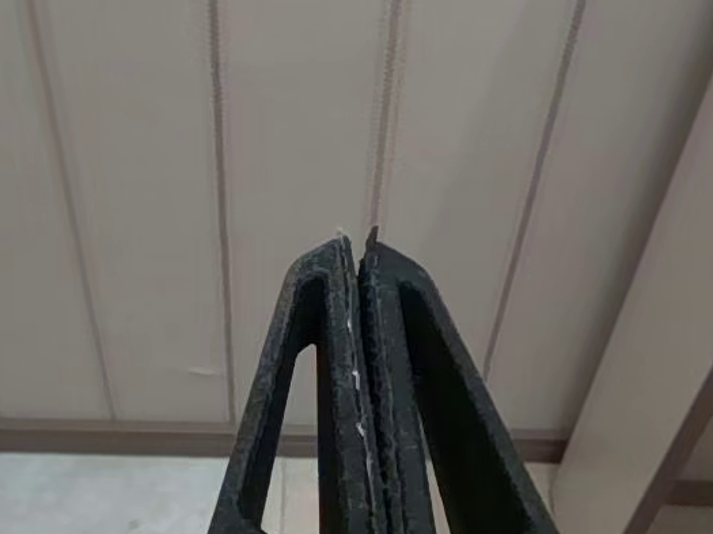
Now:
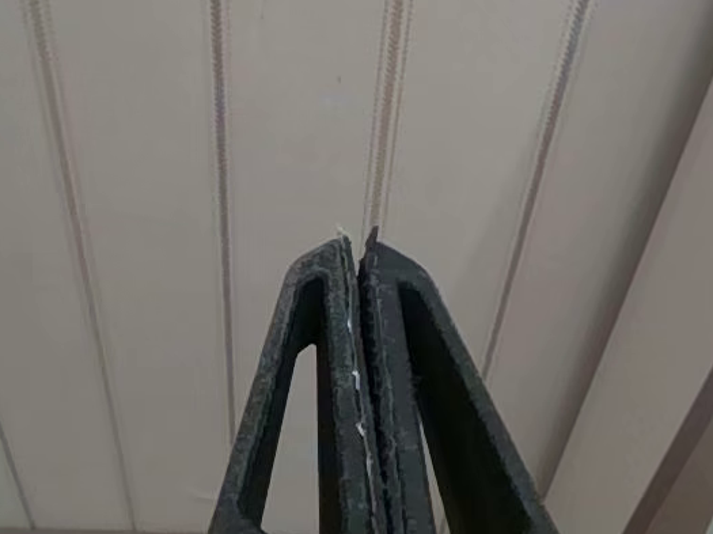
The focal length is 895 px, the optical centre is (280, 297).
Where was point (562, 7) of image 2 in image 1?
out of view
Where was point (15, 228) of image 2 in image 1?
out of view
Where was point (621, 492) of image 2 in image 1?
out of view
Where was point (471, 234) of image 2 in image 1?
out of view
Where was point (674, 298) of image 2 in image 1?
out of view
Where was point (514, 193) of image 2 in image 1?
out of view
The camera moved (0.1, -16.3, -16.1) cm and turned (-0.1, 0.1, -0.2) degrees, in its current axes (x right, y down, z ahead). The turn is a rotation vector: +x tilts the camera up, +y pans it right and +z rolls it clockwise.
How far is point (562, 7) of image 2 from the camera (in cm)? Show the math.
In image 1: out of view, so can't triangulate
Depth by eye ≈ 59.0 cm
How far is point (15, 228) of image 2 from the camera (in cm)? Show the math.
In image 1: out of view, so can't triangulate
Depth by eye ≈ 74.2 cm
